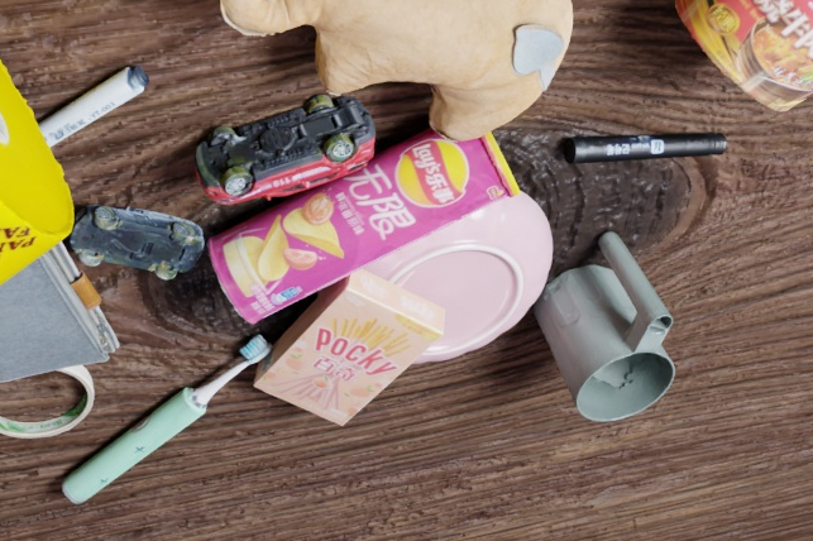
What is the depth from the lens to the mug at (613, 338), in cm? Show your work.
Edge pixels: (576, 267), (647, 408)
Real size across the line of sight: about 12.8 cm
Size in the image = sqrt((647 - 576)^2 + (408 - 267)^2) = 158 px
Focal length: about 1160 px
Distance from the camera = focal length * real size / size in the image = 1160 * 12.8 / 158 = 94.0 cm
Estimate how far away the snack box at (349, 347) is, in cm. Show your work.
Edge pixels: (288, 403), (406, 290)
Real size across the line of sight: about 12.5 cm
Size in the image = sqrt((406 - 288)^2 + (403 - 290)^2) = 163 px
Distance from the camera = focal length * real size / size in the image = 1160 * 12.5 / 163 = 89.0 cm
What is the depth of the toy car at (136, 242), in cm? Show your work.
Edge pixels: (72, 229), (203, 252)
Real size across the line of sight: about 9.1 cm
Size in the image = sqrt((203 - 72)^2 + (252 - 229)^2) = 133 px
Distance from the camera = focal length * real size / size in the image = 1160 * 9.1 / 133 = 79.4 cm
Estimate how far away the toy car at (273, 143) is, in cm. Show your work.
Edge pixels: (200, 177), (374, 123)
Real size across the line of sight: about 12.0 cm
Size in the image = sqrt((374 - 200)^2 + (177 - 123)^2) = 182 px
Distance from the camera = focal length * real size / size in the image = 1160 * 12.0 / 182 = 76.5 cm
